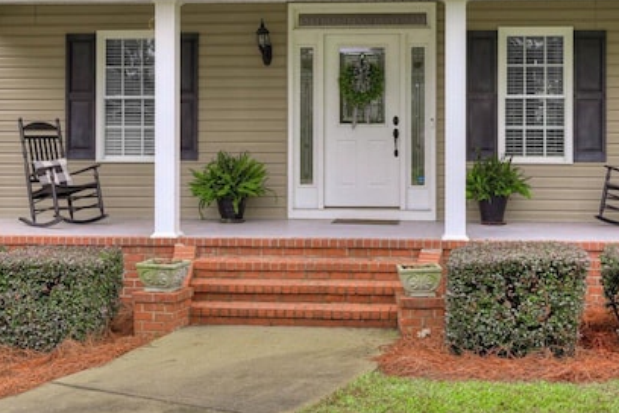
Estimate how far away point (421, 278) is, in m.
5.51
